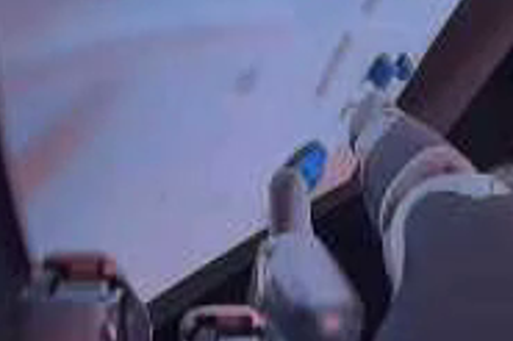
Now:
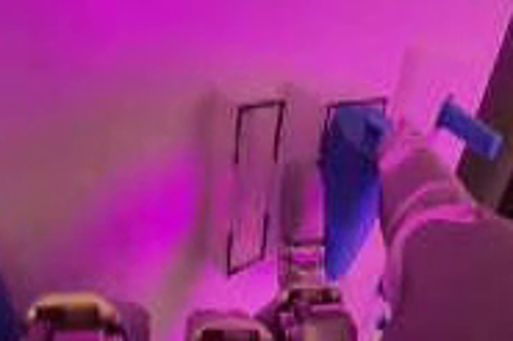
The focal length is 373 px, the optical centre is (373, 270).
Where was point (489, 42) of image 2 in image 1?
out of view
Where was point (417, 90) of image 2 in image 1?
out of view
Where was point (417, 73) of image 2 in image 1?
out of view
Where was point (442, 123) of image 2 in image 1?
out of view
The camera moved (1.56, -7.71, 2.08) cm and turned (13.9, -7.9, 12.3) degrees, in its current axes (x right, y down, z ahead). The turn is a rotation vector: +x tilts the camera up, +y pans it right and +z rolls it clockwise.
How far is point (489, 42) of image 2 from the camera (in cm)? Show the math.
Match in image 1: out of view, so can't triangulate
Depth ≈ 27.4 cm
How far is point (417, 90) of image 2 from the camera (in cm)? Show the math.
Match in image 1: out of view, so can't triangulate
Depth ≈ 21.1 cm
